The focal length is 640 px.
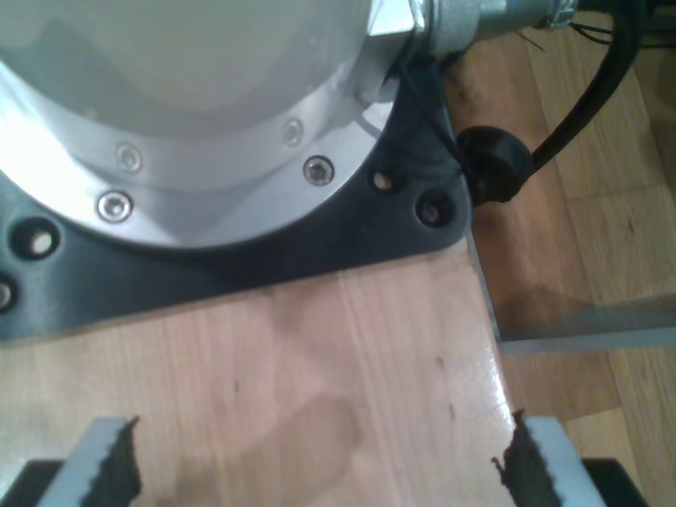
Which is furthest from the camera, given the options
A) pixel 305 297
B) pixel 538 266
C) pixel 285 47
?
pixel 538 266

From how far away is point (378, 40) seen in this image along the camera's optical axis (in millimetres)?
152

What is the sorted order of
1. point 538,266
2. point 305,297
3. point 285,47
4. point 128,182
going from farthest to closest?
1. point 538,266
2. point 305,297
3. point 128,182
4. point 285,47

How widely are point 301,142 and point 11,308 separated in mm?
89

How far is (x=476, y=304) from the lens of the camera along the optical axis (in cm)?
20.0

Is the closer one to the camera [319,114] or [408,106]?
[319,114]

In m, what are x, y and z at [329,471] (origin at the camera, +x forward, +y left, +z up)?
(0.185, 0.003, -0.061)

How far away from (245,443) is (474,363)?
2.83 inches

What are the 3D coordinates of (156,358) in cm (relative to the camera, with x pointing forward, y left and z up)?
(18.1, 5.1, -2.8)

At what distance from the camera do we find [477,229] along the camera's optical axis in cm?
110.9

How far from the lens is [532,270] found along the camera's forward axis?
3.662ft

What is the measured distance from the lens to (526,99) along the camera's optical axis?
1.193 metres

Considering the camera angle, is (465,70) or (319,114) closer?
(319,114)

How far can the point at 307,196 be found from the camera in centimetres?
17.8

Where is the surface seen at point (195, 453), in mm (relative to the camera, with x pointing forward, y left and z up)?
(179, 40, -54)

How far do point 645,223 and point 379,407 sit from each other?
1.121 meters

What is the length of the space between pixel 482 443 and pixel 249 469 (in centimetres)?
6.9

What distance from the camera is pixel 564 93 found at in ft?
3.959

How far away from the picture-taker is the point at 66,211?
167mm

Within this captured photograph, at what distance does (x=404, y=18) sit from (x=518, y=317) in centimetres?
100.4

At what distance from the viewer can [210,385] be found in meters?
0.182

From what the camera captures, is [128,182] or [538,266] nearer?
[128,182]

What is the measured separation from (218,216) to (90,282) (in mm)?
40
